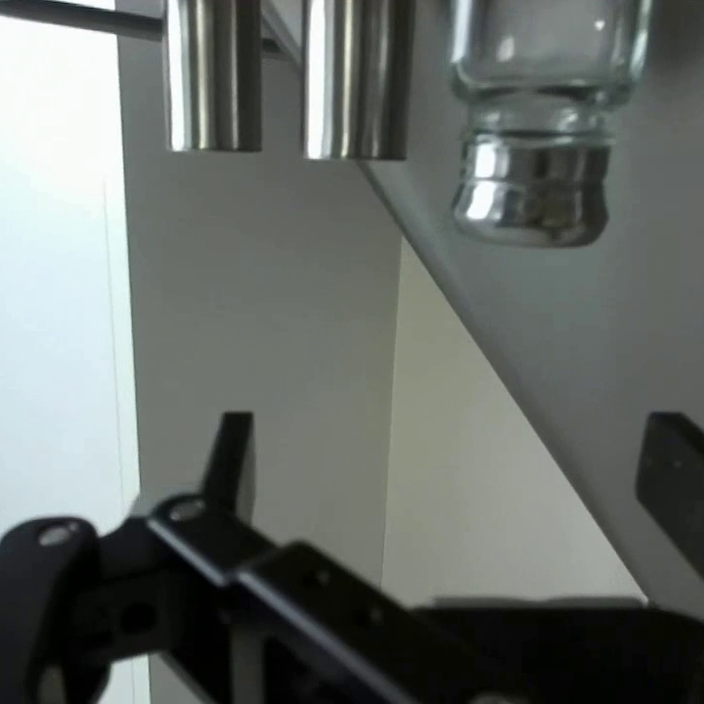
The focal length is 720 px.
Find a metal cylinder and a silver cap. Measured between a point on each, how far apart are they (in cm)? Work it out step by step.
Metal cylinder: pixel (357, 30), depth ≈ 18.8 cm
Silver cap: pixel (531, 201), depth ≈ 15.9 cm
Gap in the image plane ≈ 6.3 cm
Depth gap = 18.8 − 15.9 = 2.9 cm
Distance = √(gap in the image plane² + depth gap²) = √(6.3² + 2.9²) = 6.9 cm
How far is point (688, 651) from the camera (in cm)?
8.7
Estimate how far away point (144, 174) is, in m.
0.43
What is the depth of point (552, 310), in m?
0.29
